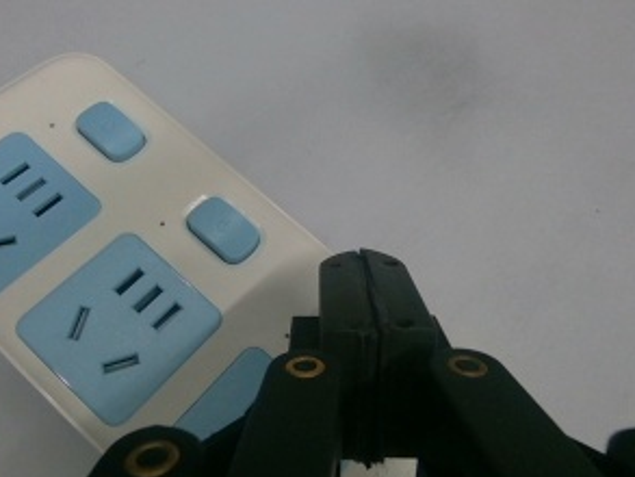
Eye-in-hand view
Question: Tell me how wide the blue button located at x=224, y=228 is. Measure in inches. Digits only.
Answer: 0.4

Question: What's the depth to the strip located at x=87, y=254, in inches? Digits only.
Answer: 4.5

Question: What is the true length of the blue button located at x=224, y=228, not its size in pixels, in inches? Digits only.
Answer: 0.7

